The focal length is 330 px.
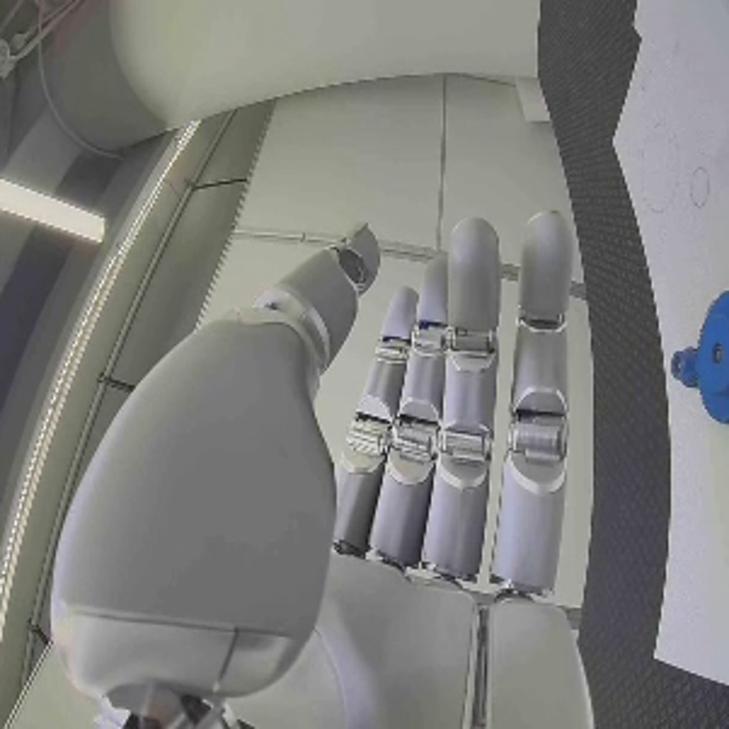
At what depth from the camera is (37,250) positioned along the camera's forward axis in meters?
1.058

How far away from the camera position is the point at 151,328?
146.9 cm

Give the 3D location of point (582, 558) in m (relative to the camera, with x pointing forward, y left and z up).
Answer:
(0.837, -0.685, -0.461)

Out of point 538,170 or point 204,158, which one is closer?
point 538,170

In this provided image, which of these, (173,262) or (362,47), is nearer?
(362,47)

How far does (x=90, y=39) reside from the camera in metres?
0.778

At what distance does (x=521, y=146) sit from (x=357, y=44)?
0.727 meters

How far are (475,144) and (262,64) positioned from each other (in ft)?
2.889

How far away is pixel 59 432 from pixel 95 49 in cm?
146.7

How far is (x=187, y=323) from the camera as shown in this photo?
4.641ft

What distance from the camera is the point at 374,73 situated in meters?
1.020

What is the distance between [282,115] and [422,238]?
984 mm

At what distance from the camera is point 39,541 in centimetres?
102.5

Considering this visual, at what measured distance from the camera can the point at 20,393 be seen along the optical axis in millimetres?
955

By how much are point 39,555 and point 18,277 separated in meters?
1.182

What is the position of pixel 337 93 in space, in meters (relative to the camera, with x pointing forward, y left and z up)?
(1.450, 0.096, 1.103)

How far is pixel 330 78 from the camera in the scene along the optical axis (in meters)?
1.046

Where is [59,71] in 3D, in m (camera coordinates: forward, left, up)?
(0.840, 1.365, 1.140)

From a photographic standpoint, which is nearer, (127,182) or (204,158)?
(127,182)

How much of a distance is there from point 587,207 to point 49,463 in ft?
6.627

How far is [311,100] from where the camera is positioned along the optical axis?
1478 mm
